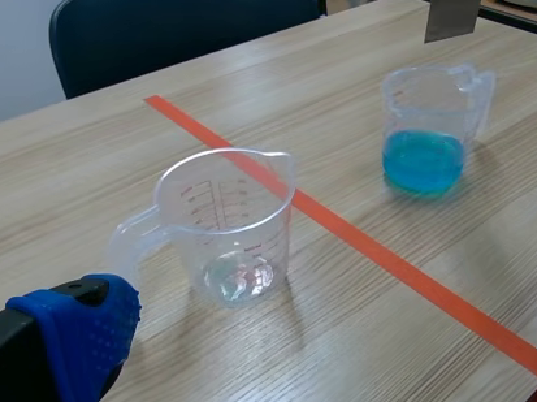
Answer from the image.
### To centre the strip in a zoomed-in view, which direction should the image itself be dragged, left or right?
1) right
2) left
2

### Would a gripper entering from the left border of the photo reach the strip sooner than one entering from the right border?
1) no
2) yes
1

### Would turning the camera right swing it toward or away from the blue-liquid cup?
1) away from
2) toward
2

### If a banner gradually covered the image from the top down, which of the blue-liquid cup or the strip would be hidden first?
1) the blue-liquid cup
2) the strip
1

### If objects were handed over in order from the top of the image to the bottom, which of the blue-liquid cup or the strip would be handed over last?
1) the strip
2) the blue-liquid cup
1

